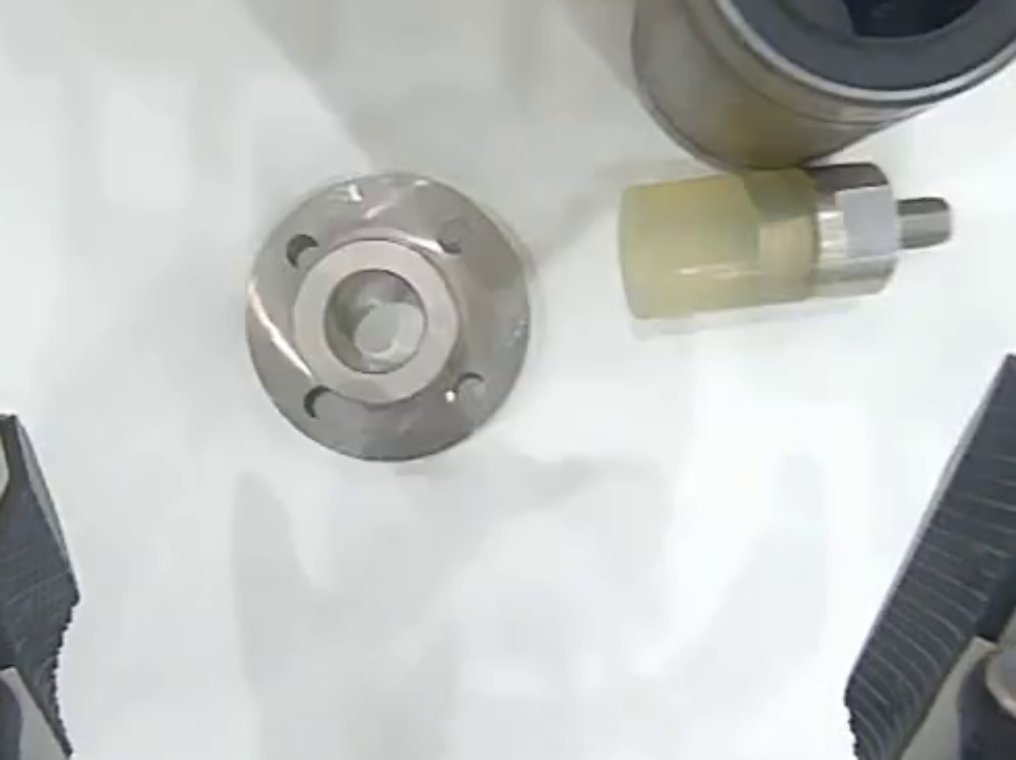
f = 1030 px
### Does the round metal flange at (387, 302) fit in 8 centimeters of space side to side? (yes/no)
yes

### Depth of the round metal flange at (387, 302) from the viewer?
21 centimeters

